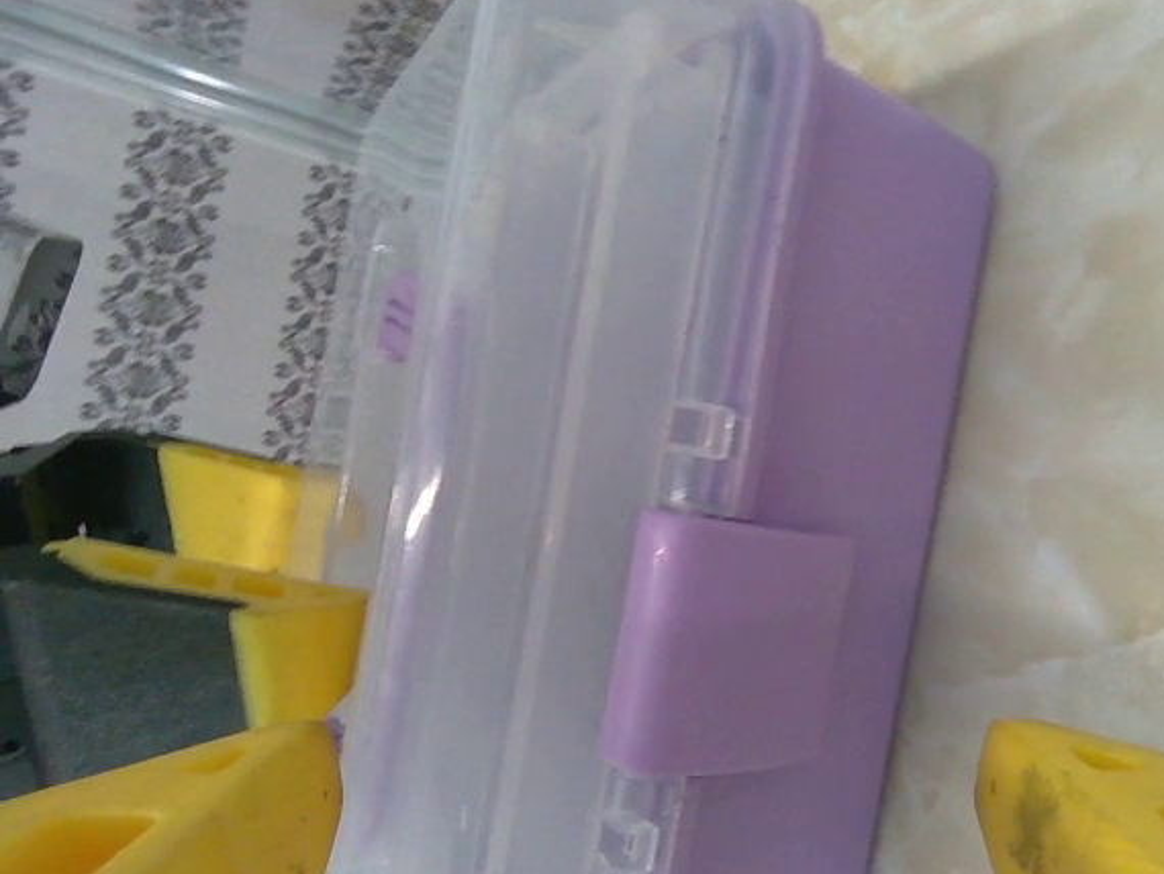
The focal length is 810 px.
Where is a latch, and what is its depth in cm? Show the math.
Position in the image: (725, 650)
Edge pixels: (704, 774), (750, 523)
Apparent size = √((750 − 704)² + (774 − 523)²) = 255 px
True size ≈ 4.8 cm
Distance from the camera = focal length × true size / apparent size = 810 × 4.8 / 255 = 15.2 cm
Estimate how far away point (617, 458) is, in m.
0.148
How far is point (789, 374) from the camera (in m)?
0.162
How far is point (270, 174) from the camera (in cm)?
68.3
